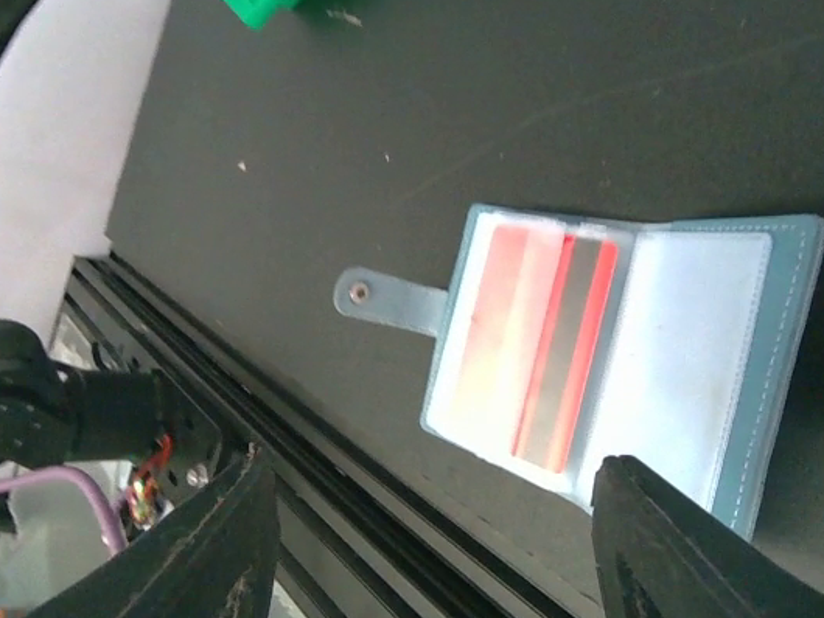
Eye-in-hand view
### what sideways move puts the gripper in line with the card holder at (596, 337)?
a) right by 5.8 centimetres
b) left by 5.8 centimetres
a

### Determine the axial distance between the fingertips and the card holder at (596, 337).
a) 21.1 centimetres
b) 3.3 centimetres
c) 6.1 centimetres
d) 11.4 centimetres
d

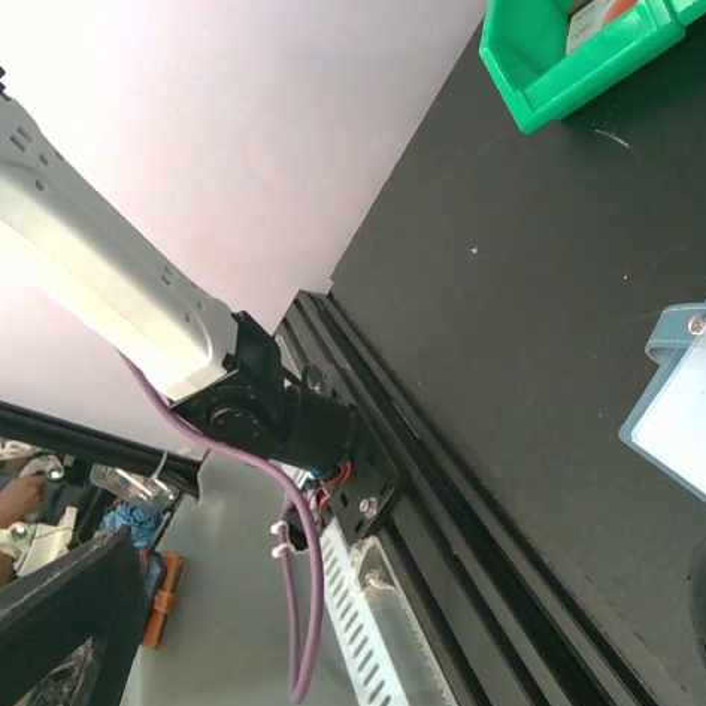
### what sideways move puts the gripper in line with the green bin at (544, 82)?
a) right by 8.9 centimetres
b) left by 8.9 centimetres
a

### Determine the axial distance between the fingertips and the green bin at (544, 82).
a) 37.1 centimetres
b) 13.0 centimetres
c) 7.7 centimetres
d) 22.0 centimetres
a

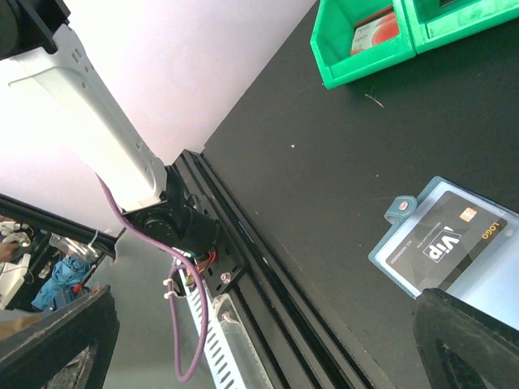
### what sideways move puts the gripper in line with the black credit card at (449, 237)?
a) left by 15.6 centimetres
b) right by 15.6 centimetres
b

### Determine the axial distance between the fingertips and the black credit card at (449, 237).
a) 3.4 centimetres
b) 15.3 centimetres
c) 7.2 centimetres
b

